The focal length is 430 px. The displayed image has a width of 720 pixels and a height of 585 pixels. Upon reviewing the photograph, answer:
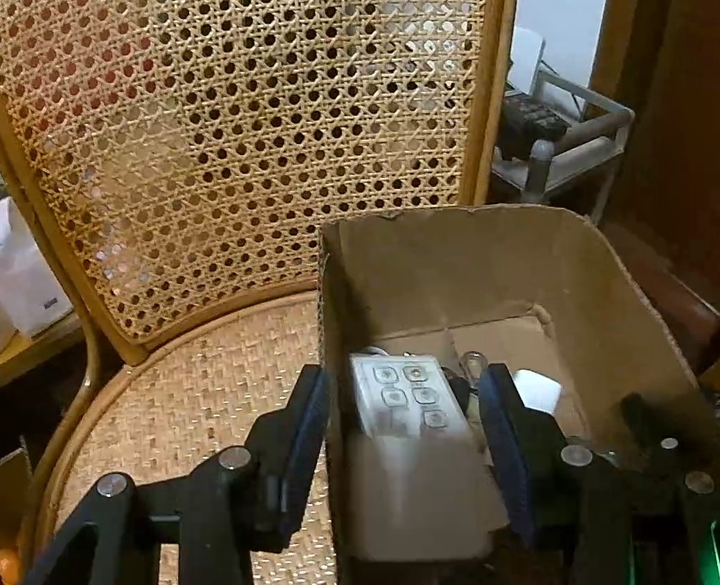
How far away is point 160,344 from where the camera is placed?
32.8cm

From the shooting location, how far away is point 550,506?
65 mm

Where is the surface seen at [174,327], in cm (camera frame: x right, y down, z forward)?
(-15.4, 3.0, 32.9)

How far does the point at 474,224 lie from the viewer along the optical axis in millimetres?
250

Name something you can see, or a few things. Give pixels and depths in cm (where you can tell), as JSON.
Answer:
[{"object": "white charger block", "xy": [417, 495]}, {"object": "woven chair seat", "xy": [202, 388], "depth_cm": 29.8}, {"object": "cardboard box", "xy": [480, 257], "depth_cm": 26.8}]

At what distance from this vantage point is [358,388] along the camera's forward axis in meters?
0.209

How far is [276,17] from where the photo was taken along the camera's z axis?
22.6cm

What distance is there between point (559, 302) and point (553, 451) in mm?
228

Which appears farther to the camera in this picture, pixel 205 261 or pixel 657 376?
pixel 205 261

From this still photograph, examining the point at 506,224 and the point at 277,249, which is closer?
the point at 506,224

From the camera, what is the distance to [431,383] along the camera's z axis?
22.2cm

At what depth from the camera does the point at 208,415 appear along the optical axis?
282mm

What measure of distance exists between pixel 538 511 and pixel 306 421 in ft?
0.169

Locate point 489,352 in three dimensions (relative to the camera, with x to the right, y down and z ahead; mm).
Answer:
(93, 44, 296)

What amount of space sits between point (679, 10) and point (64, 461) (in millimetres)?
1230

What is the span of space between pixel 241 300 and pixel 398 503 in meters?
0.229

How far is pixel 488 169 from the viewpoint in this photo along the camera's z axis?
307 mm

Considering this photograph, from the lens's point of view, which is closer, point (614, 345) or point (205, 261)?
point (614, 345)
